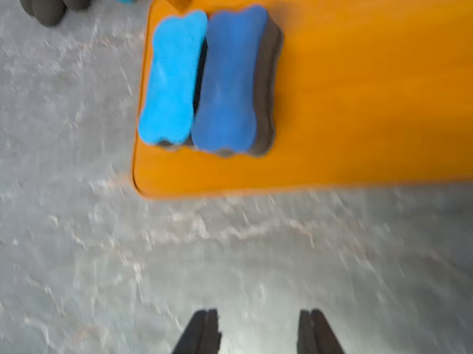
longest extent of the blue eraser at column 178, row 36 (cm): 7
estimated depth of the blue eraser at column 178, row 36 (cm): 20
